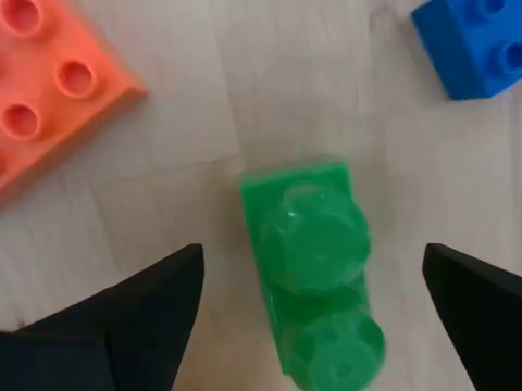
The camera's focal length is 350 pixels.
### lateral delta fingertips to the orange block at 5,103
left: 7.5cm

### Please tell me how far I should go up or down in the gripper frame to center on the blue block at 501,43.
up: 6.1cm

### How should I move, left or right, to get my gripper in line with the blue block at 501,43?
right

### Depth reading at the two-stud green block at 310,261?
8.7cm

